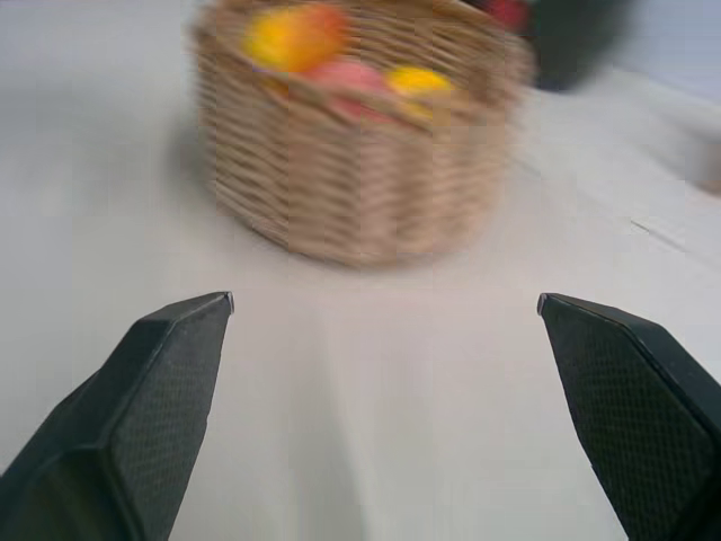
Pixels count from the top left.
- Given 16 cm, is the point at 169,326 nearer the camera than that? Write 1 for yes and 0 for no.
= 1
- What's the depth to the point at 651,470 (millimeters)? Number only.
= 65
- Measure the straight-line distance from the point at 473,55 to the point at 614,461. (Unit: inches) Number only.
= 13.0
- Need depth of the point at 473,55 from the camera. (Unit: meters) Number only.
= 0.335
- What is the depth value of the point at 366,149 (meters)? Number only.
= 0.209
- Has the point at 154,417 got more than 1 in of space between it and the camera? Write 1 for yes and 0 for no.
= 1
